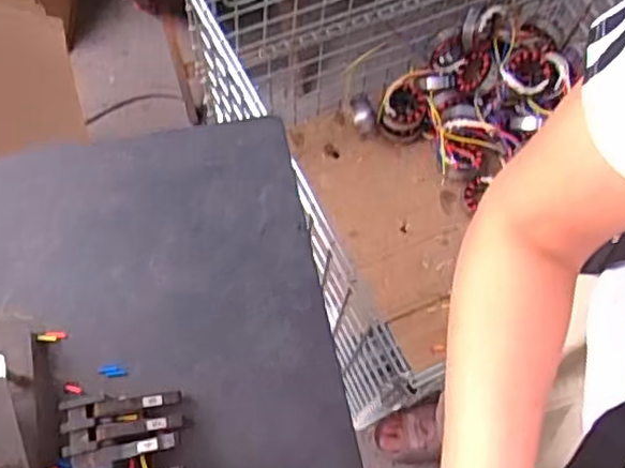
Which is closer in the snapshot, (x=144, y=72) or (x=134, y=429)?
(x=134, y=429)

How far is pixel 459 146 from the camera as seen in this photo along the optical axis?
1282 mm

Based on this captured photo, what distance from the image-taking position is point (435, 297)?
121.1 centimetres

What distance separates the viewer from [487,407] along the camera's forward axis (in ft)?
1.266

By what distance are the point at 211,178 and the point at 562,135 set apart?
12.78 inches

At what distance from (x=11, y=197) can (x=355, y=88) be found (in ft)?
2.804

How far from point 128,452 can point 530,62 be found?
1052 millimetres

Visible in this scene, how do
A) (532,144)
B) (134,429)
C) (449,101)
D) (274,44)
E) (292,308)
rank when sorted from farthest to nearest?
(449,101), (274,44), (292,308), (134,429), (532,144)

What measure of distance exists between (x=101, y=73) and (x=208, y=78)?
0.526 m

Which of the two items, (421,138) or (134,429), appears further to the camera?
(421,138)

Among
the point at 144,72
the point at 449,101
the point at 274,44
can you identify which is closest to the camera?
the point at 274,44

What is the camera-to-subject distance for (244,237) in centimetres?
58.0

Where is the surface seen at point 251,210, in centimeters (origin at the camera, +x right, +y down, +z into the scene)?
(-5.3, -2.1, 58.8)

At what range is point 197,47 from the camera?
1007 mm

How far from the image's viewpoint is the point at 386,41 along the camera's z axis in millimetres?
1233

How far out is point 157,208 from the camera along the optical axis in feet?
1.927

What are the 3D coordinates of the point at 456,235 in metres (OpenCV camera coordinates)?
(0.274, 0.002, 1.289)

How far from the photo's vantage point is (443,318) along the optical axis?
1.219m

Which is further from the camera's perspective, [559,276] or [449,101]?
[449,101]

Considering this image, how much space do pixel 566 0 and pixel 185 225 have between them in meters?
1.093

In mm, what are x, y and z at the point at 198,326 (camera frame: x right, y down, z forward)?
(-93, 75, 551)

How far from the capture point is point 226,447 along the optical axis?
1.676 ft

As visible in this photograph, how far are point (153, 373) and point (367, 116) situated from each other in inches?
32.57
